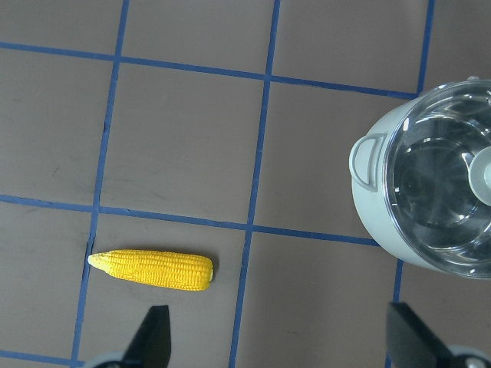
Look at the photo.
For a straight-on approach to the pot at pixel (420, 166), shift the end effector 23.8 cm to the right and 4.6 cm up.
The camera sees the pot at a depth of 51.6 cm.
